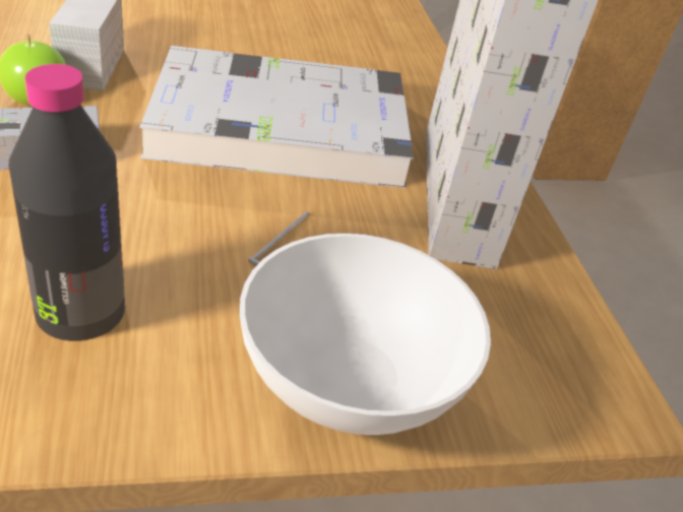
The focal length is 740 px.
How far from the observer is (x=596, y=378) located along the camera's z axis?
1.765 ft

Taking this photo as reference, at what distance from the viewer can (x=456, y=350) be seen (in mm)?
495

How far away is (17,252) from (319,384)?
25.1cm

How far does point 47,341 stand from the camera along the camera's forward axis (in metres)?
0.487

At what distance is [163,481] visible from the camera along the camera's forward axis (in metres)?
0.425

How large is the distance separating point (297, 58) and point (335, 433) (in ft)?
1.701

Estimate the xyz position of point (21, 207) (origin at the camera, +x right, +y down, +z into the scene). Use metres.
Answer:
(-0.187, -0.028, 0.427)

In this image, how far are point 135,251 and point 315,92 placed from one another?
0.263 metres

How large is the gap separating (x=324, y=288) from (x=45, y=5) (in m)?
0.581

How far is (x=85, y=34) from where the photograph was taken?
0.703 metres

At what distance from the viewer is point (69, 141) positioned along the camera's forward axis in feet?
1.337

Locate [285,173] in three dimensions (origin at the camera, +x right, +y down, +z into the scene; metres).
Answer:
(-0.051, -0.075, 0.675)

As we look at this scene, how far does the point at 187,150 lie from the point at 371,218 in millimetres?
175

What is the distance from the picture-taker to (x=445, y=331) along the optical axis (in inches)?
20.07

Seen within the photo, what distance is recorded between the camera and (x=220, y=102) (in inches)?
27.26

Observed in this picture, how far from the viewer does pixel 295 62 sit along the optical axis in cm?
77.5

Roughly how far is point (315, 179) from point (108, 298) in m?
0.253

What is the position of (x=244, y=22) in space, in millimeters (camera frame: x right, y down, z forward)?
(-119, -287, 911)
